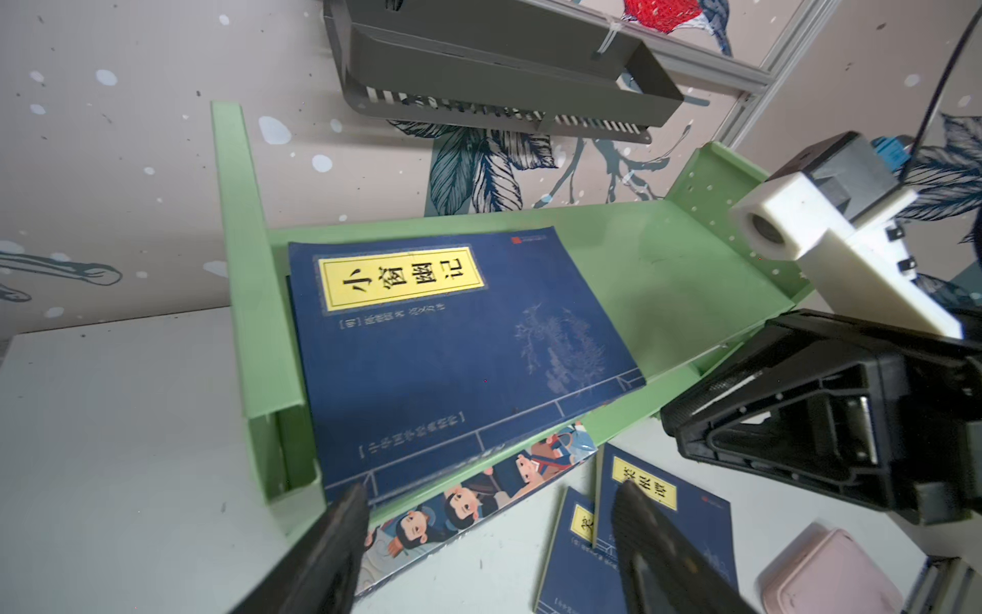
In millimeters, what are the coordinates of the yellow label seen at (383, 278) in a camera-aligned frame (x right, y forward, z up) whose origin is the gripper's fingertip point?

[-60, 104, 62]

